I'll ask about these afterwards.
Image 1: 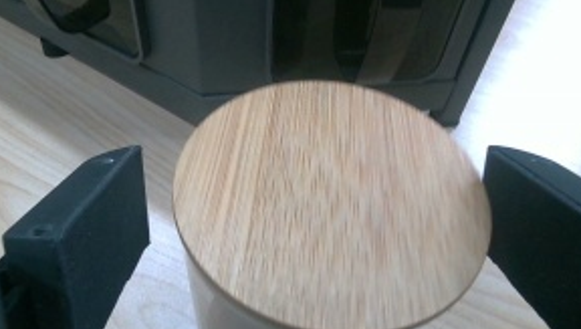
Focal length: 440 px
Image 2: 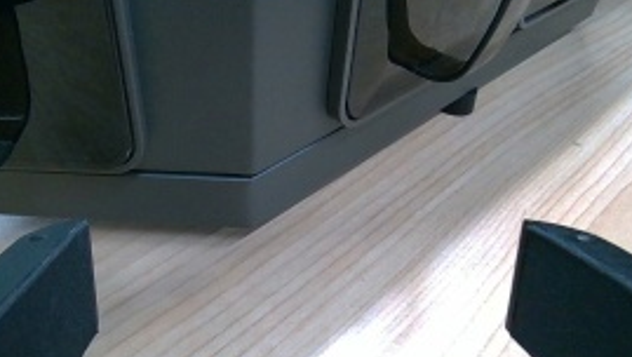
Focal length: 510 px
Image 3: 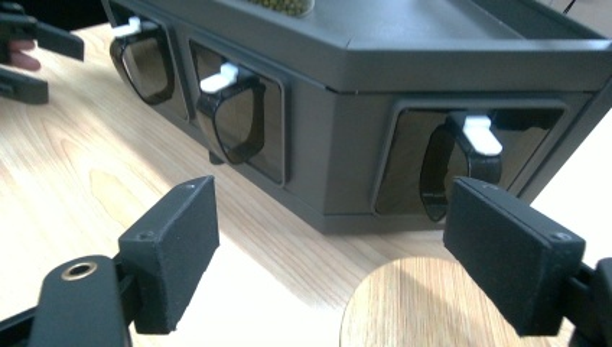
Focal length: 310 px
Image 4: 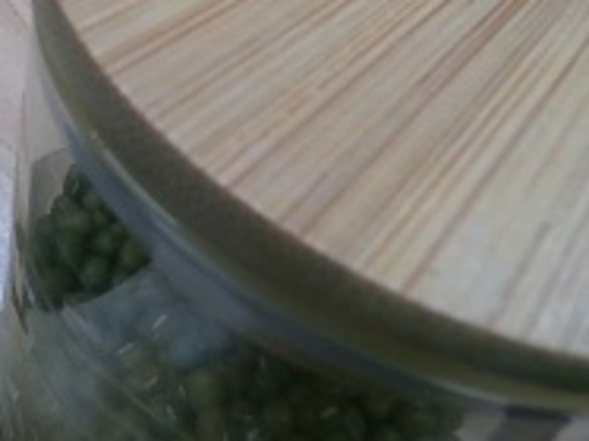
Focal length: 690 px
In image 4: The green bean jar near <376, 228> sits 0.039 metres from the camera.
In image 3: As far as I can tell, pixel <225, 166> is 0.287 metres from the camera.
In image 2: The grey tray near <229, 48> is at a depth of 0.118 metres.
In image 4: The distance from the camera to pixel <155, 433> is 0.057 metres.
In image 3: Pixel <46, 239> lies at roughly 0.227 metres from the camera.
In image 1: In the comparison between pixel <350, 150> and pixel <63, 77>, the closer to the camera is pixel <350, 150>.
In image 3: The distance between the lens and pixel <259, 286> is 0.205 metres.
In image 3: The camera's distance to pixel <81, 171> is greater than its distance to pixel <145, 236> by 0.214 metres.
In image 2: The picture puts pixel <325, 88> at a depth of 0.147 metres.
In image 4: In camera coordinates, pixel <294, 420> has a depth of 0.049 metres.
